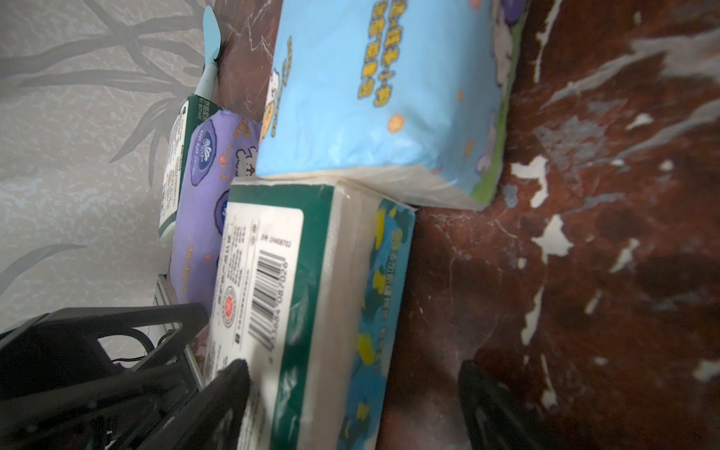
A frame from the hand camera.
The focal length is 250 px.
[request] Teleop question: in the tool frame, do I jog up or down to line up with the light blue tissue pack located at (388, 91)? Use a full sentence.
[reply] For pointing at the light blue tissue pack located at (388, 91), the required vertical shift in gripper coordinates is up.
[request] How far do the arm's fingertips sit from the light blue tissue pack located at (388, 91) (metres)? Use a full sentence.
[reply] Right now, the light blue tissue pack located at (388, 91) is 0.089 m from the gripper tips.
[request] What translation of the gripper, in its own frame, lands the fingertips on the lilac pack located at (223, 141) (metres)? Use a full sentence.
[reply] Your fingertips get to the lilac pack located at (223, 141) if you move the hand 0.083 m to the left, 0.061 m up and 0.105 m forward.
